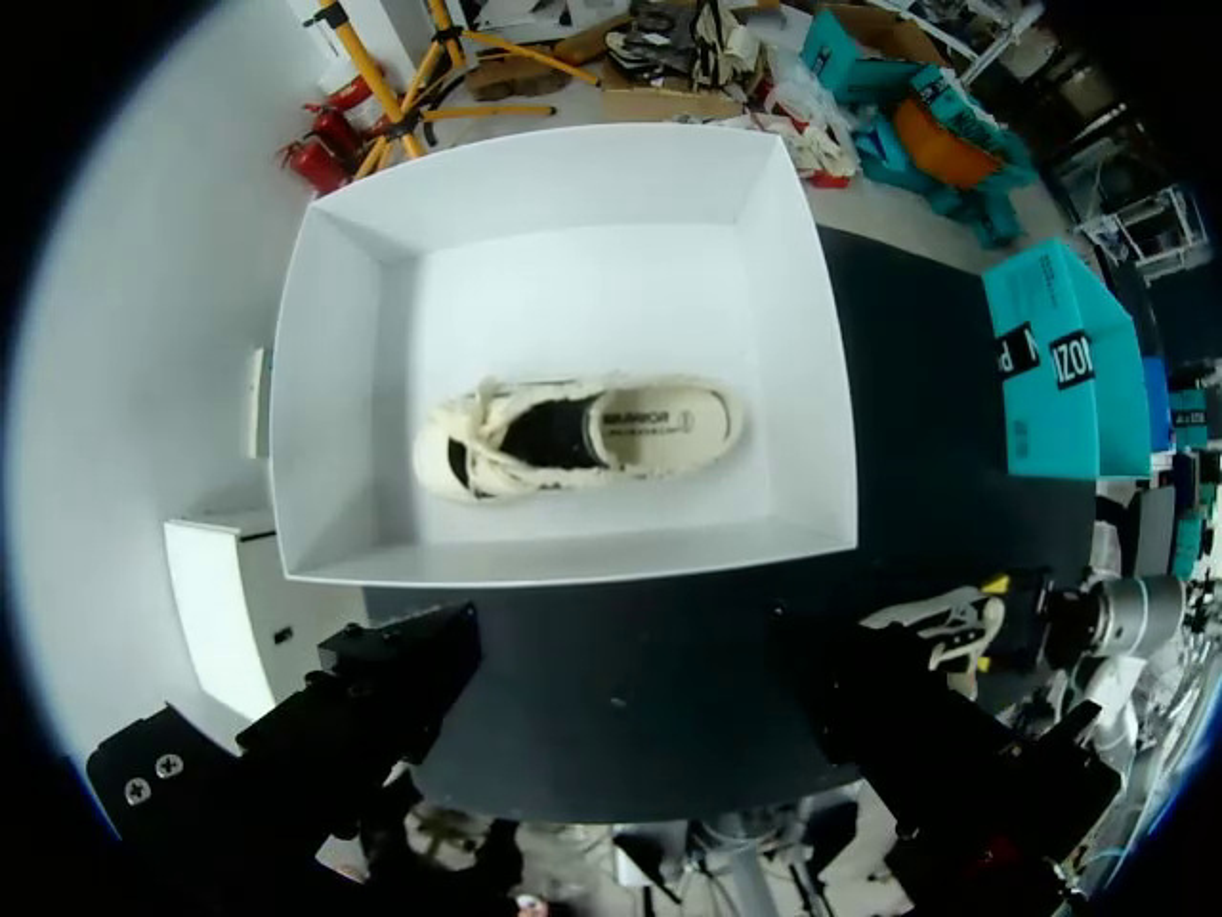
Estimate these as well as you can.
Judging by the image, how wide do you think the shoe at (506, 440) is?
From the image, the width of the shoe at (506, 440) is estimated at 2.7 in.

